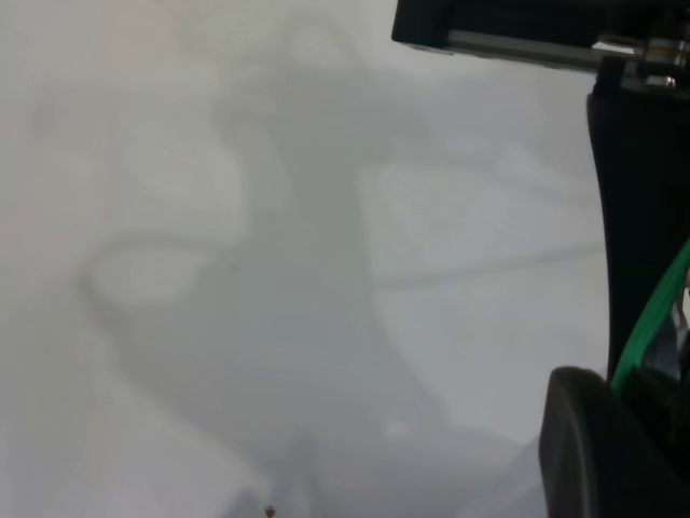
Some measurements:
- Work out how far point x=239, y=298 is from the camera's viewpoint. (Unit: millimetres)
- 305 mm
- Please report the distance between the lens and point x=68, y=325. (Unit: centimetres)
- 27.2 cm
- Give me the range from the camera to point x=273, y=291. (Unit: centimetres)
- 31.3 cm
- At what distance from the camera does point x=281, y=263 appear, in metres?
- 0.322 m
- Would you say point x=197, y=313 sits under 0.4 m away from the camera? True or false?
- true
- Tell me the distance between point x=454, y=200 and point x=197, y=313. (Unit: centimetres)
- 16.9 cm
